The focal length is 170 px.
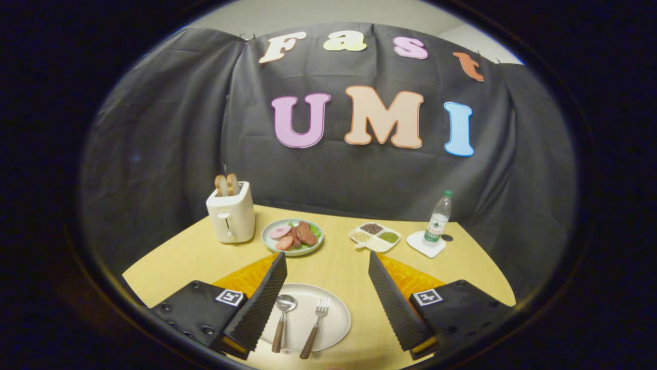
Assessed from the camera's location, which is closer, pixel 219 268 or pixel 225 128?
pixel 219 268

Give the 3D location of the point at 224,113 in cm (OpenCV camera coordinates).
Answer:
(-60.3, -48.2, 77.2)

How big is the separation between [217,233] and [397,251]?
0.59m

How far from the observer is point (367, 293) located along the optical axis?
31.4 cm

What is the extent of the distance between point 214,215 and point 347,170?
1.914ft

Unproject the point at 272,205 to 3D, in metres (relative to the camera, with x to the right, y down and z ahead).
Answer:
(-0.310, 0.128, 0.899)

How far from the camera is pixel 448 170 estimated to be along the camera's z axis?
66.5 cm

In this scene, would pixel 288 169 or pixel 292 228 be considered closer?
pixel 292 228

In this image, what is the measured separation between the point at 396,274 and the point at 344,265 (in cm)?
37.2

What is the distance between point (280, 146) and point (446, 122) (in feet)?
2.68

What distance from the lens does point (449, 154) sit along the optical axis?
25.37 inches

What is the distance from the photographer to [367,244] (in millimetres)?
499

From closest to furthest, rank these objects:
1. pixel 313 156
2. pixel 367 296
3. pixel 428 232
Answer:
1. pixel 367 296
2. pixel 428 232
3. pixel 313 156

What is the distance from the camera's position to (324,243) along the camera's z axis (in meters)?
0.53

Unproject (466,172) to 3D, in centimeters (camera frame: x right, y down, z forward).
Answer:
(68.0, -8.2, 63.2)

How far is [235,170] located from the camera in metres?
0.88

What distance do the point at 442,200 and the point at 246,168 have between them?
3.059ft

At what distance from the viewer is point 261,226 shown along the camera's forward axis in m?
0.61

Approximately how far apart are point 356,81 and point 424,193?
2.247ft

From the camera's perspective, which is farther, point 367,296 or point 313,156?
point 313,156

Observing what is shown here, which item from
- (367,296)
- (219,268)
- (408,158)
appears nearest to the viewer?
(367,296)

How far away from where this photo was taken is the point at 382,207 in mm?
785

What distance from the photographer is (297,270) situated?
0.39 meters
